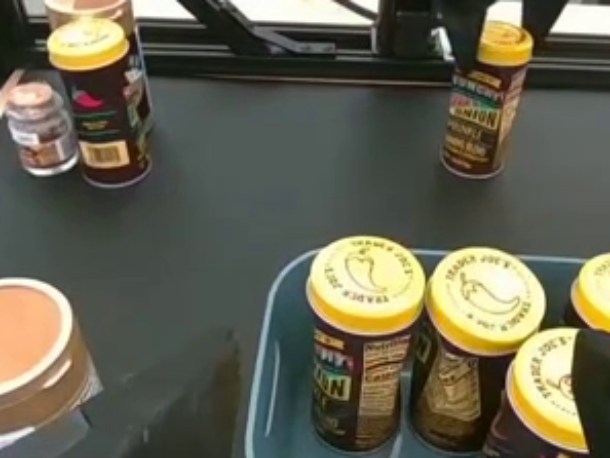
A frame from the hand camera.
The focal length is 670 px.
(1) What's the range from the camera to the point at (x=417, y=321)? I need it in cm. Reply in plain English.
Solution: Roughly 29.7 centimetres from the viewpoint.
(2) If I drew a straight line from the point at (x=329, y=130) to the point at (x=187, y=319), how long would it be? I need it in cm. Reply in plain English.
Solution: It comes to 21.5 centimetres.
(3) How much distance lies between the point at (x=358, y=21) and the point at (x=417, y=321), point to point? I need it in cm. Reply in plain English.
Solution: roughly 45.5 centimetres
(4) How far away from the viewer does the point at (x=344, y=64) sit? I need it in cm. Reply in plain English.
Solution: Approximately 59.8 centimetres.
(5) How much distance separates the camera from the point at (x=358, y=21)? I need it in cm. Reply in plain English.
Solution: Estimated at 67.7 centimetres.
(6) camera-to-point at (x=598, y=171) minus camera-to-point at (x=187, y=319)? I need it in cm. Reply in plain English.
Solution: Something like 10.0 centimetres.
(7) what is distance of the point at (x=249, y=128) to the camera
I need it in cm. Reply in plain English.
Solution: Estimated at 55.0 centimetres.
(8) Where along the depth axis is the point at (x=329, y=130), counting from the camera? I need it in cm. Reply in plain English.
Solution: Somewhere near 54.8 centimetres.
